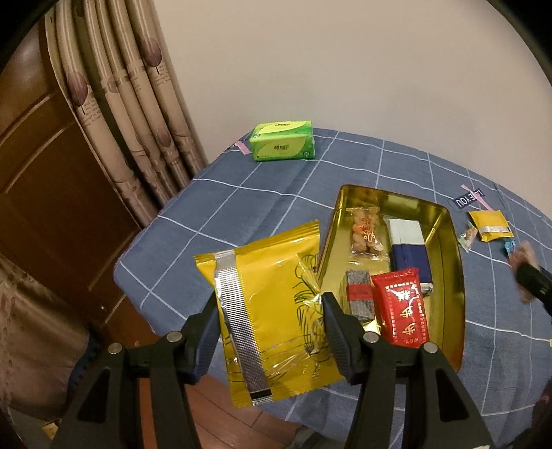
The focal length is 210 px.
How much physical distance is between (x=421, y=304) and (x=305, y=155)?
1.183ft

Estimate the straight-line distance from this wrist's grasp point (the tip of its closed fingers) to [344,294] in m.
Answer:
0.12

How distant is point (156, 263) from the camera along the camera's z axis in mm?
314

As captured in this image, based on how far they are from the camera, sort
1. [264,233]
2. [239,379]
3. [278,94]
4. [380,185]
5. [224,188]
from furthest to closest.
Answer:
[278,94], [224,188], [380,185], [264,233], [239,379]

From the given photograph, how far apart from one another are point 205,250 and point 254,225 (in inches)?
3.39

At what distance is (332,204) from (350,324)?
27.8 centimetres

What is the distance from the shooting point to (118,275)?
12.25 inches

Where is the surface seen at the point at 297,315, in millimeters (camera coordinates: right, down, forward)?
(13, 37, 99)

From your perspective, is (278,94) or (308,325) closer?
(308,325)

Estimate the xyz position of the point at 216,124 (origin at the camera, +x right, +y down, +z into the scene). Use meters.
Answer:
(-0.210, -0.436, 0.706)

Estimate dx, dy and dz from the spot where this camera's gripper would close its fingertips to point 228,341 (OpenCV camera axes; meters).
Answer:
(-0.021, 0.016, -0.037)

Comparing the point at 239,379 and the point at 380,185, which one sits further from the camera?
the point at 380,185

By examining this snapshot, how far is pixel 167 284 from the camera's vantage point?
0.934ft

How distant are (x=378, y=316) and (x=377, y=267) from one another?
0.07 meters

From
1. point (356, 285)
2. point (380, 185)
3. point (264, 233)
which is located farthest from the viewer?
point (380, 185)

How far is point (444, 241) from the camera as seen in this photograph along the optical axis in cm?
23.3

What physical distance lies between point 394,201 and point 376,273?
11.4cm

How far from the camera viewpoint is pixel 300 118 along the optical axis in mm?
545

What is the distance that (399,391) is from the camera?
0.15 m

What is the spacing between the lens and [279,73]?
459 millimetres

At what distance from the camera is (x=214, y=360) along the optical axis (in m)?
0.21

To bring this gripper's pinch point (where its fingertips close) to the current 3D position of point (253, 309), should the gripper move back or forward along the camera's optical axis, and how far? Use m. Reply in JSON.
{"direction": "back", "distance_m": 0.033}

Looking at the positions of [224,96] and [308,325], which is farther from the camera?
[224,96]

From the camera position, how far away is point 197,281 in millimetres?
282

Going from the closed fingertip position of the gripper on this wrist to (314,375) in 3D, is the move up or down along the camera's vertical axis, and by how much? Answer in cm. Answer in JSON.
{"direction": "down", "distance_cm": 3.7}

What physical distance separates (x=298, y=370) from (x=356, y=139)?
536mm

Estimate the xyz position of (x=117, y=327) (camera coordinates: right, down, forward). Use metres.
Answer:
(-0.792, 0.458, 0.805)
